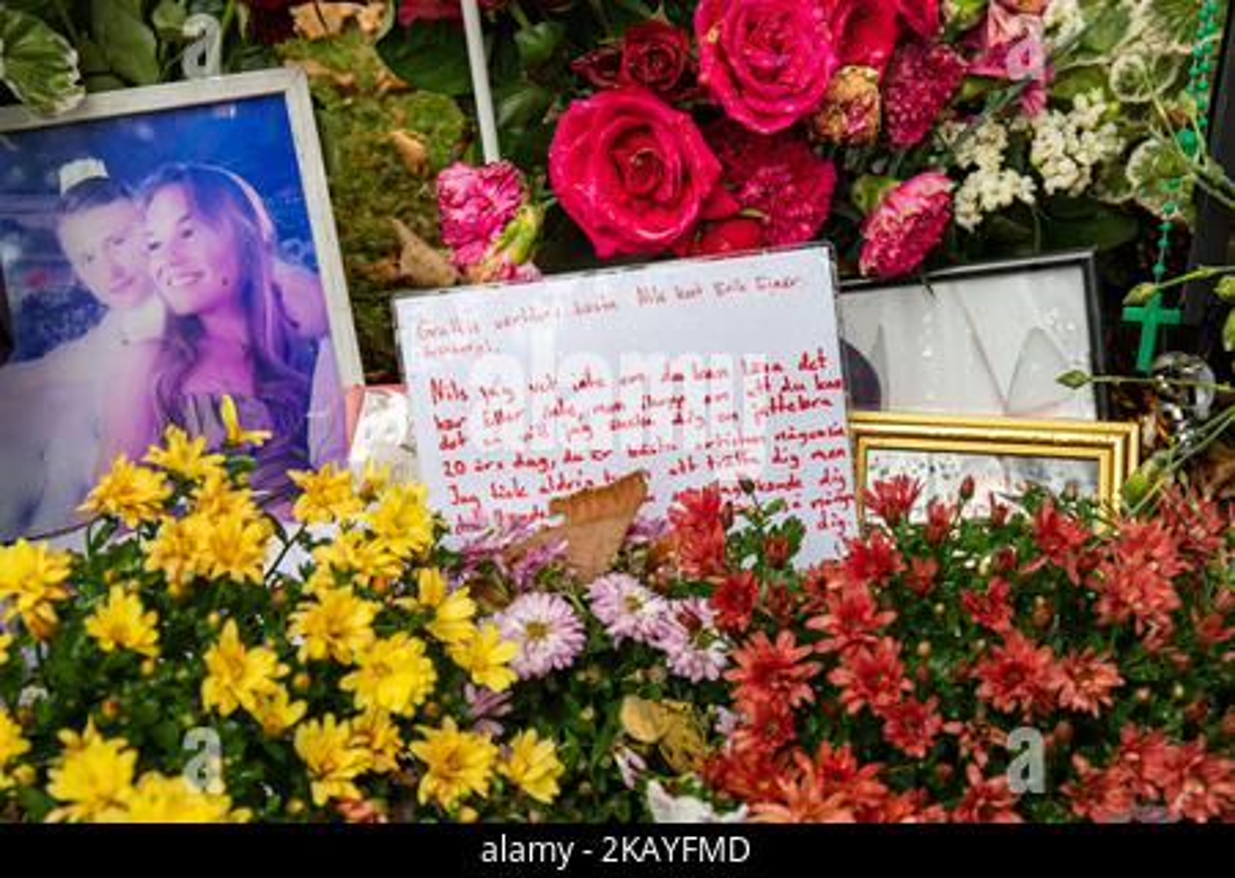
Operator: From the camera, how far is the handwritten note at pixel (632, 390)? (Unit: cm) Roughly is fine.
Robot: 102 centimeters
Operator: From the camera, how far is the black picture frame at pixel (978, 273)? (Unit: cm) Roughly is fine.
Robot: 105 centimeters
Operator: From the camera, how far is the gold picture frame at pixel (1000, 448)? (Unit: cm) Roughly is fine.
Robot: 102 centimeters
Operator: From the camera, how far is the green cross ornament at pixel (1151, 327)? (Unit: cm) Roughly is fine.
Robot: 106 centimeters
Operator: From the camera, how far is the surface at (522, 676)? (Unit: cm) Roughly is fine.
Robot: 83 centimeters
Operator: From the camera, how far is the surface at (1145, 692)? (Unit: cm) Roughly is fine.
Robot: 79 centimeters
